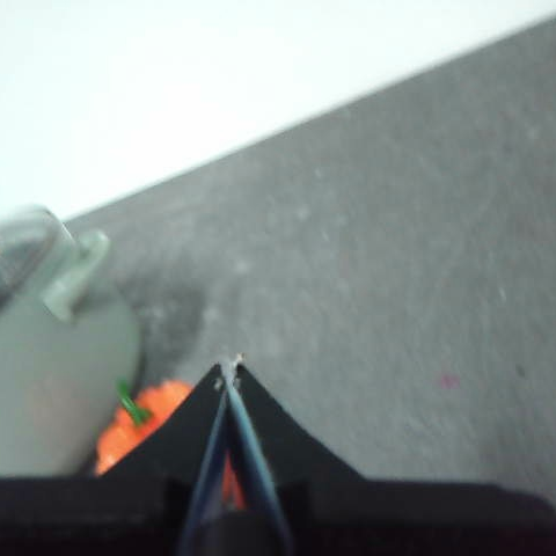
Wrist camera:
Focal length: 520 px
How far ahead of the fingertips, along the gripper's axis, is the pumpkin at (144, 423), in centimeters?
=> Roughly 13.3 cm
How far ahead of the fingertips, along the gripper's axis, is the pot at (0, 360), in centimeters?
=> Roughly 15.6 cm
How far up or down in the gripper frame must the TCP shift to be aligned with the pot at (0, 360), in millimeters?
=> Down by 86 mm
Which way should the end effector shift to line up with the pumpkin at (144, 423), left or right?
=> Left
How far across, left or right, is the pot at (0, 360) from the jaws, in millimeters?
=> Left by 134 mm
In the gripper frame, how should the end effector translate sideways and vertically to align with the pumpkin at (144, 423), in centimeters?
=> Left by 4.8 cm; down by 11.5 cm
